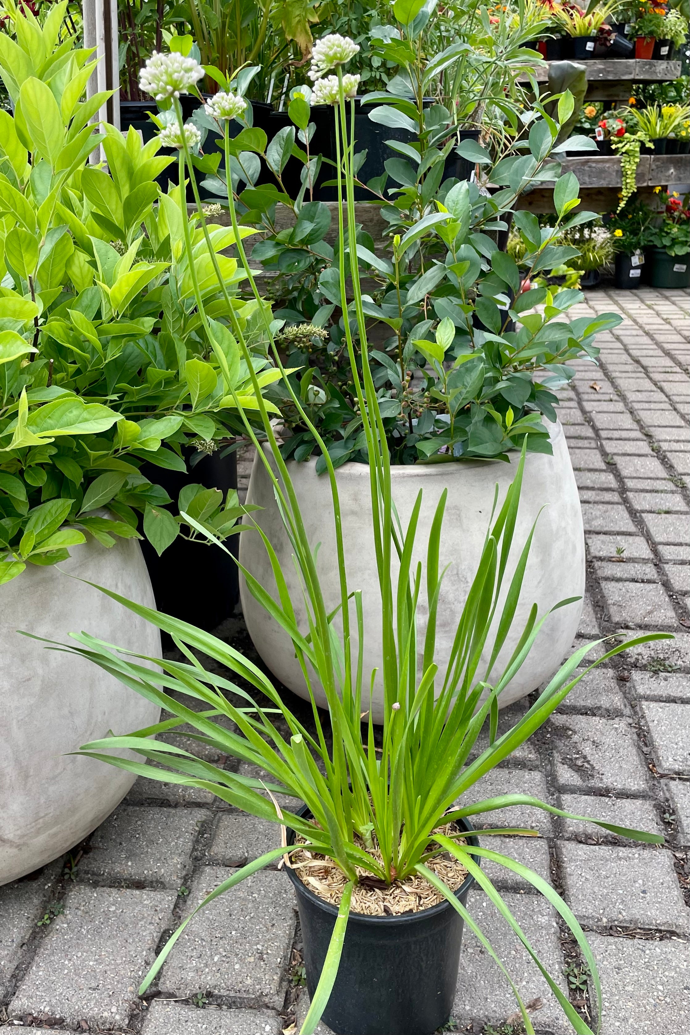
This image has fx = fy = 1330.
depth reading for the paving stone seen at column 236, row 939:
5 ft
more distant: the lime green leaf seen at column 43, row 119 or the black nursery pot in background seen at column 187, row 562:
the black nursery pot in background
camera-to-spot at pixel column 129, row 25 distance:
7 ft
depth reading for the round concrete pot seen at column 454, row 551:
5 ft
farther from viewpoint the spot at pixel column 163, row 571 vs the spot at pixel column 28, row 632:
the spot at pixel column 163, row 571
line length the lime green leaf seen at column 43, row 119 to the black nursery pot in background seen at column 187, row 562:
3 ft
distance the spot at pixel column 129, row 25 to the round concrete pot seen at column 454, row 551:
4 ft
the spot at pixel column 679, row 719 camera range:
6 ft
